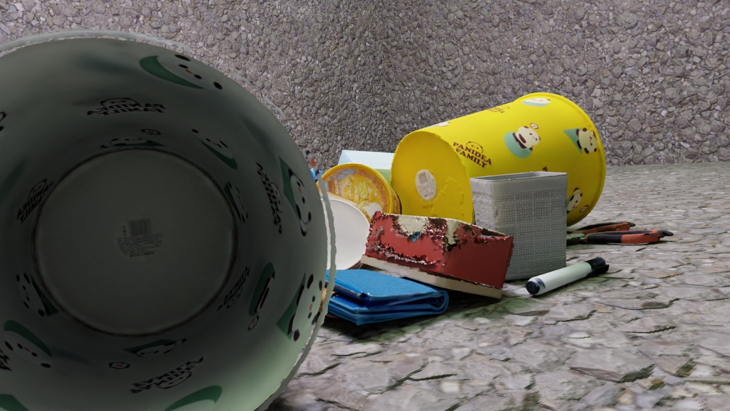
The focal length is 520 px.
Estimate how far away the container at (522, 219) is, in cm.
60.8
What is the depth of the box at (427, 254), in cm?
56.6
